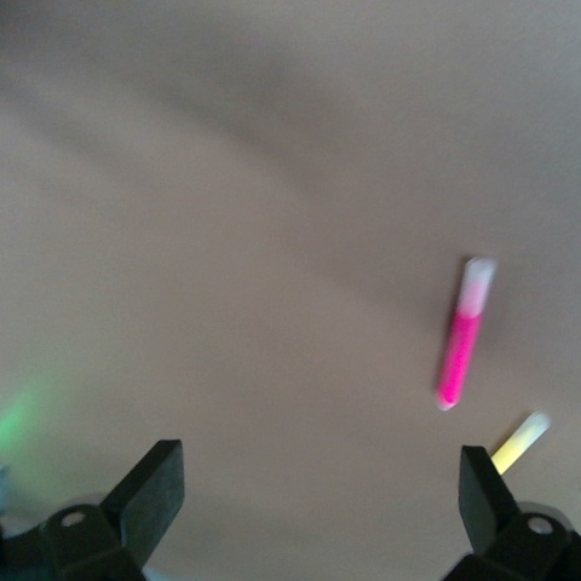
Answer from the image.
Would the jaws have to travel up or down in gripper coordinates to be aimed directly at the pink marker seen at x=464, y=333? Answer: up
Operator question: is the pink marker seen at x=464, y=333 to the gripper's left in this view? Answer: No
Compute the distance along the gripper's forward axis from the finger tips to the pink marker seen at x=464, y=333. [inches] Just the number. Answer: 5.8
